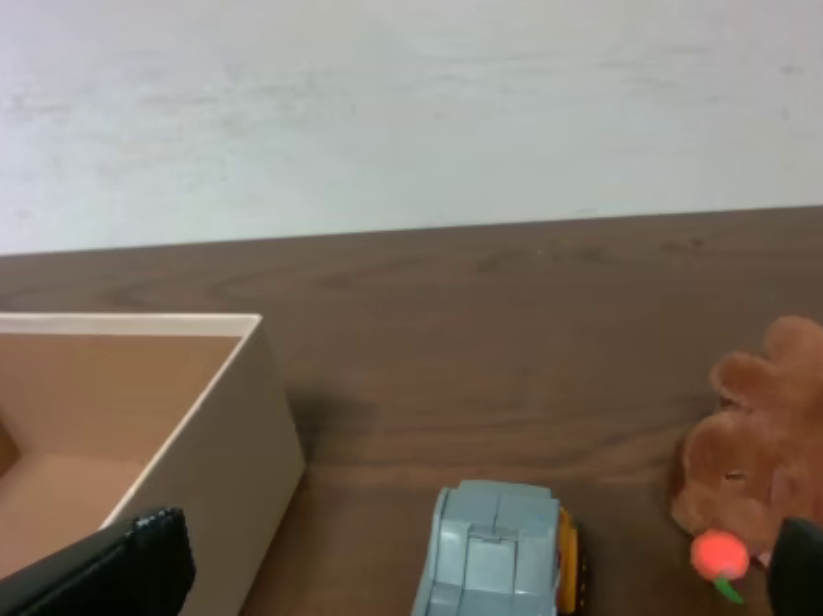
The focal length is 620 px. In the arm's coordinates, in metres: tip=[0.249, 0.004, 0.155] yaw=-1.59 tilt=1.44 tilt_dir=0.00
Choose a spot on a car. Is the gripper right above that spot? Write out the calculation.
Car: at (496, 615)
Where the gripper would land: below the image
Offset right in the image ≈ -0.004 m
Offset up in the image ≈ 0.058 m
Image right, in the arm's axes = (cos(yaw), sin(yaw)) = (cos(-1.59), sin(-1.59)) = (-0.019, -1.000)
Image up, in the arm's axes = (-sin(yaw), cos(yaw)) = (1.000, -0.019)
Move = offset right * image right + offset up * image up = -0.004 * (-0.019, -1.000) + 0.058 * (1.000, -0.019) = (0.058, 0.003) m
Target = tip + move = (0.249, 0.004) + (0.058, 0.003) = (0.307, 0.007) m
Length of the move = sqrt(0.058^2 + 0.003^2) = 0.058 m
Lined up (within 0.02 m)? 0.058 >= 0.02, so no
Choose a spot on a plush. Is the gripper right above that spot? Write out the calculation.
Plush: at (806, 450)
Where the gripper would land: below the image
Offset right in the image ≈ 0.123 m
Offset up in the image ≈ 0.124 m
Image right, in the arm's axes = (cos(yaw), sin(yaw)) = (cos(-1.59), sin(-1.59)) = (-0.019, -1.000)
Image up, in the arm's axes = (-sin(yaw), cos(yaw)) = (1.000, -0.019)
Move = offset right * image right + offset up * image up = 0.123 * (-0.019, -1.000) + 0.124 * (1.000, -0.019) = (0.122, -0.125) m
Target = tip + move = (0.249, 0.004) + (0.122, -0.125) = (0.371, -0.121) m
Length of the move = sqrt(0.122^2 + (-0.125)^2) = 0.175 m
Lined up (within 0.02 m)? 0.175 >= 0.02, so no
